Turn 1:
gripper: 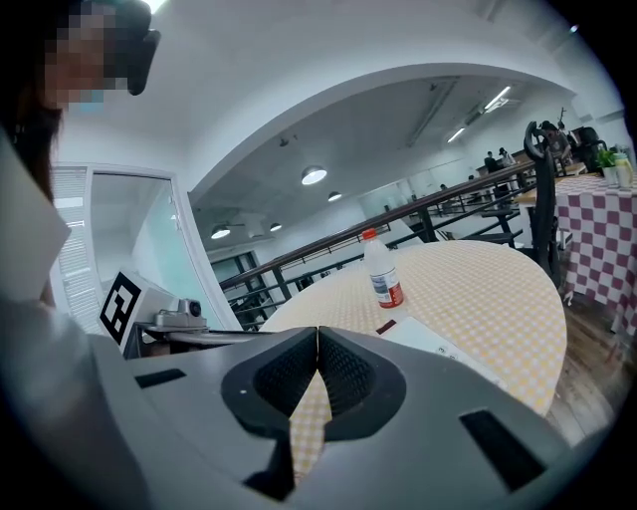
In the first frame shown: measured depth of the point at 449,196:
88 cm
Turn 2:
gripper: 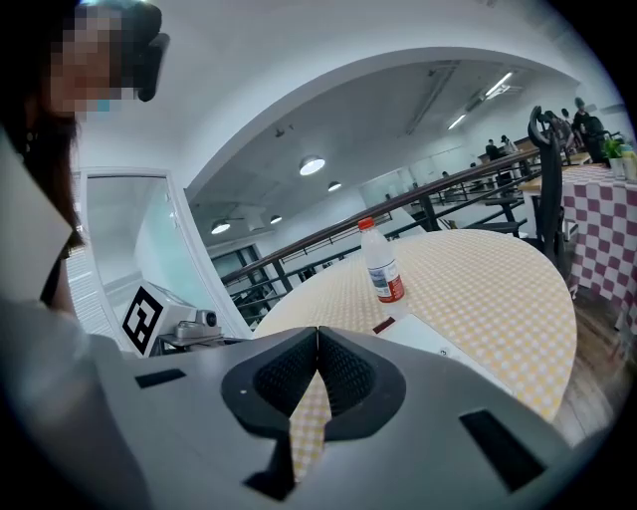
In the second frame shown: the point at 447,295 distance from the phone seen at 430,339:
18 cm
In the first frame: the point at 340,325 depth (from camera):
40 cm
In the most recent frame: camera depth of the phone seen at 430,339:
16 cm
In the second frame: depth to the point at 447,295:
27 cm
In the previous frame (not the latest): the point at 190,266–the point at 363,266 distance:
165 cm
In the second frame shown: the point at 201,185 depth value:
149 cm
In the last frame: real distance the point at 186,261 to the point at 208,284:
34 cm
